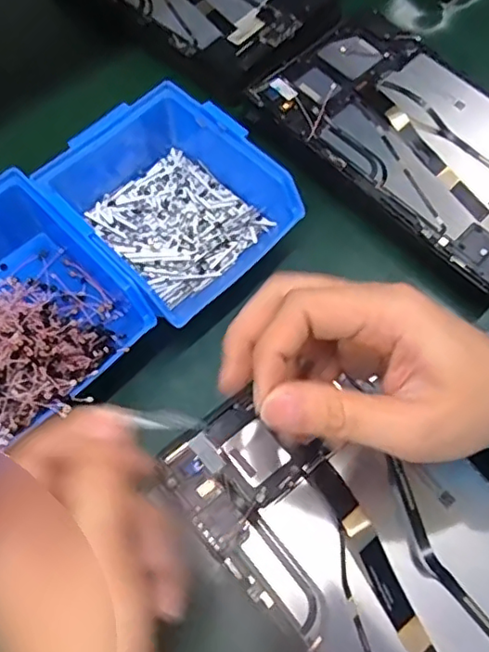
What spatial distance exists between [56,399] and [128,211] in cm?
15.7

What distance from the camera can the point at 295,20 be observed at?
50.4 centimetres

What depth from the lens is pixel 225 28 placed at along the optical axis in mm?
507

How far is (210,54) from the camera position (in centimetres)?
49.0

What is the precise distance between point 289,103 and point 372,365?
286 mm

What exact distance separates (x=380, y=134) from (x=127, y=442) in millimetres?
313

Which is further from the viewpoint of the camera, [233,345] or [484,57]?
[484,57]

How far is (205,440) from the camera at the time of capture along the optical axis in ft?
1.159

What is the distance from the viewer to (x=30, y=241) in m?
0.424

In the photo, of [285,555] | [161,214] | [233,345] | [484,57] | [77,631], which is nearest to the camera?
[77,631]

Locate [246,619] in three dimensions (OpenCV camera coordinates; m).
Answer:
(0.001, 0.170, 0.346)

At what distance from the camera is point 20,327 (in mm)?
378

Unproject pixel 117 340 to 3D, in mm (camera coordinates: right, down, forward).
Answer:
(-82, 9, 385)

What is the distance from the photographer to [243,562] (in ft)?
1.073

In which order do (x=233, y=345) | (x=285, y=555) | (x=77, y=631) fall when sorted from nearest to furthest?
(x=77, y=631), (x=233, y=345), (x=285, y=555)

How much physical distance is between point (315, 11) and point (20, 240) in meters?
0.322

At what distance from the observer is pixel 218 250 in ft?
1.383

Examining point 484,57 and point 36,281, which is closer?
point 36,281

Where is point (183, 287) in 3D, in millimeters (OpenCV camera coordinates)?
(-43, -27, 414)

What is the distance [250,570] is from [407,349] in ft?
0.533

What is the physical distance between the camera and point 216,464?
1.139ft

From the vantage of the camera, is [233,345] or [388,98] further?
[388,98]

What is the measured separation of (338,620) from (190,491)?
10.6 centimetres
